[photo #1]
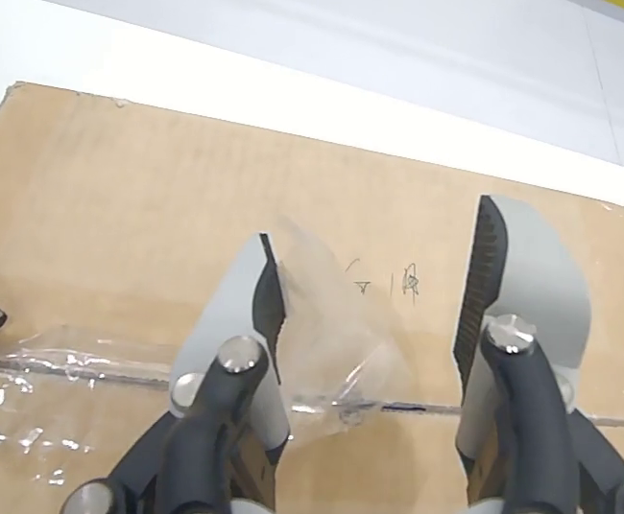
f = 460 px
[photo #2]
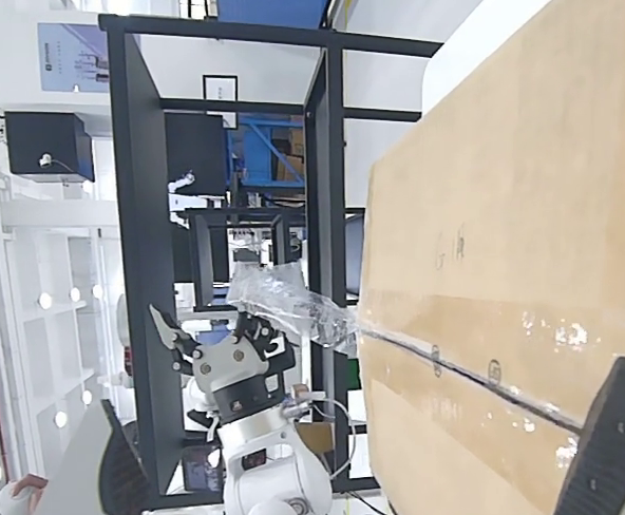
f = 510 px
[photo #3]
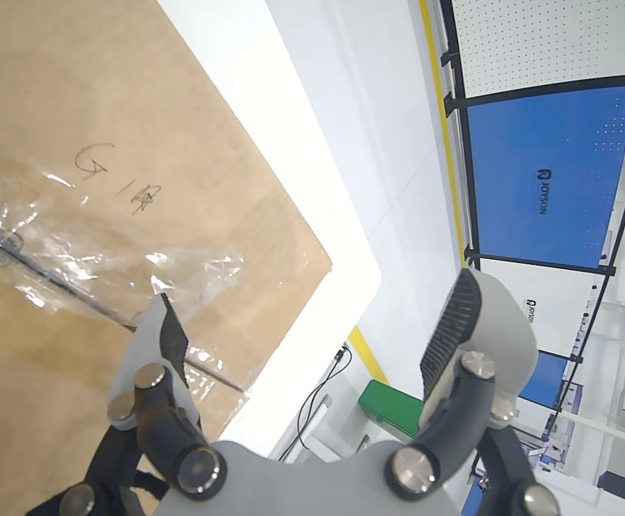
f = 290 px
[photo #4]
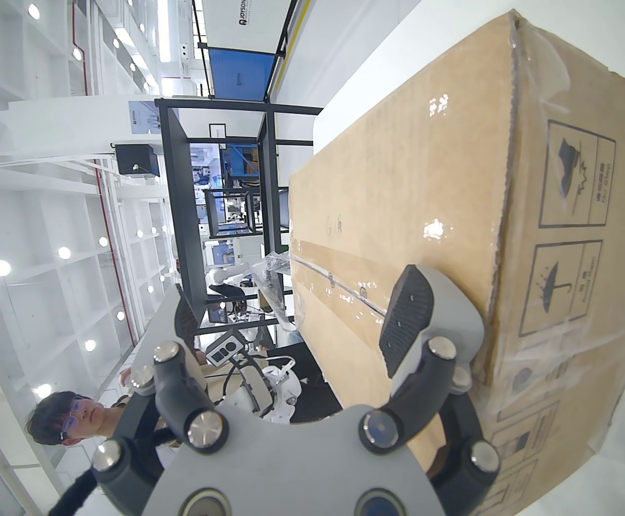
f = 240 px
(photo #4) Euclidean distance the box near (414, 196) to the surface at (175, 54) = 607 centimeters.
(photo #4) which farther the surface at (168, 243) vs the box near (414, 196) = The surface at (168, 243).
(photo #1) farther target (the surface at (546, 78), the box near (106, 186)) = The surface at (546, 78).
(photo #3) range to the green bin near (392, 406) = 170 centimeters.
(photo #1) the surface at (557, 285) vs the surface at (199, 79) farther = The surface at (199, 79).
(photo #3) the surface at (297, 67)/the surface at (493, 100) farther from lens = The surface at (493, 100).
